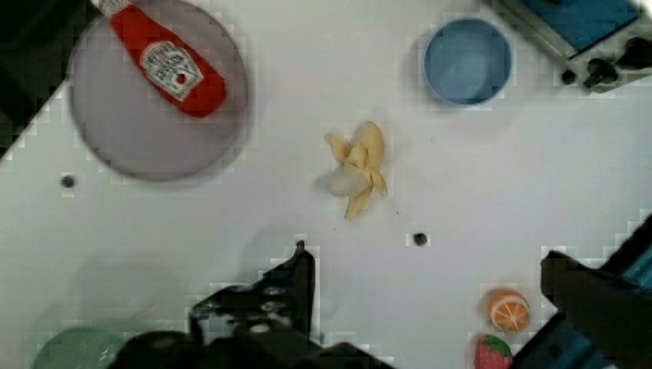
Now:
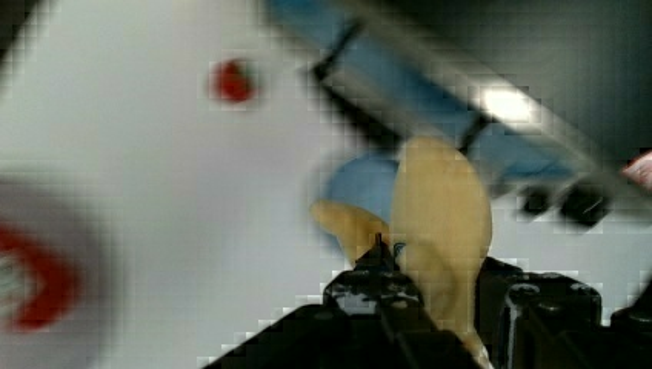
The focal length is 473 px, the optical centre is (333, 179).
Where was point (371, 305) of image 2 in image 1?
on the gripper
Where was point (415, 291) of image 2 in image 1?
on the gripper
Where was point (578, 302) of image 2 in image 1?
on the gripper
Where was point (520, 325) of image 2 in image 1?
on the gripper
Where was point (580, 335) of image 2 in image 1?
on the gripper
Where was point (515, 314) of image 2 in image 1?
on the gripper
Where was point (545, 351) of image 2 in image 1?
on the gripper
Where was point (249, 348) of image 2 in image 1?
on the gripper
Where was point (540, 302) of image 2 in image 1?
on the gripper
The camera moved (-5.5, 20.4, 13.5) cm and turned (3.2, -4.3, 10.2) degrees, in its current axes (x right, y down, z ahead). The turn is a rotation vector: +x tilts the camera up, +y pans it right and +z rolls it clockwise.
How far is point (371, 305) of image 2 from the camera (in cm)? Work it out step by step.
In image 1: it moves with the camera, so can't triangulate
Estimated depth ≈ 11.3 cm
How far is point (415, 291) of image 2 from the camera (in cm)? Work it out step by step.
In image 1: it moves with the camera, so can't triangulate
Estimated depth ≈ 12.5 cm
